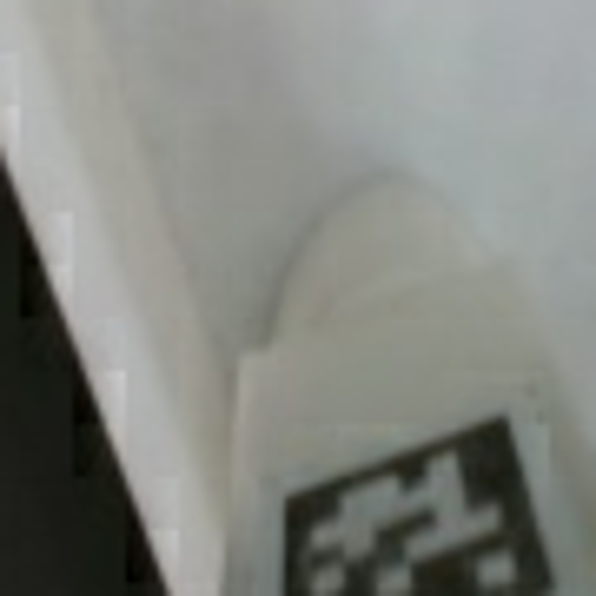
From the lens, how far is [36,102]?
108 millimetres

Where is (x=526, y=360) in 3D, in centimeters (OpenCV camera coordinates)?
(2.2, 0.3, 9.9)

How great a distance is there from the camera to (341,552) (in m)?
0.087

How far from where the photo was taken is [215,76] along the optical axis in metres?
0.133

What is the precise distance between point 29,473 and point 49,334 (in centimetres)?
1.2

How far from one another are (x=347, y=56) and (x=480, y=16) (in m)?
0.017

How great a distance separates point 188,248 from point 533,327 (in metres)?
0.050

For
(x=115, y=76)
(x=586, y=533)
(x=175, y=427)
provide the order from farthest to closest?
1. (x=115, y=76)
2. (x=175, y=427)
3. (x=586, y=533)

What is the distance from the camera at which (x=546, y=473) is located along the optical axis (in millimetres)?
85

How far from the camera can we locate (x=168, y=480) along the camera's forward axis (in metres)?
0.113

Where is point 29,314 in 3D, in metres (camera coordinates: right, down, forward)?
(-0.035, 0.001, 0.140)

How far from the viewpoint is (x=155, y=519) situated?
11.3 cm

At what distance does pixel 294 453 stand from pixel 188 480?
0.054ft

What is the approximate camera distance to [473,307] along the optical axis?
0.110m

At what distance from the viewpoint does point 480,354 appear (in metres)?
0.103

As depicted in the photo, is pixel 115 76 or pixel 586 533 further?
pixel 115 76

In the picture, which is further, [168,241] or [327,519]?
[168,241]

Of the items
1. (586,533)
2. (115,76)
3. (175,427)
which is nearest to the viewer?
(586,533)

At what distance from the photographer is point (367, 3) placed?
0.431 feet

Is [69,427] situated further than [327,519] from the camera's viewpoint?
Yes

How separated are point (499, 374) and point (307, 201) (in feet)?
0.138

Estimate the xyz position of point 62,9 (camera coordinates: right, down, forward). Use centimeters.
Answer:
(-2.6, -1.8, 12.2)
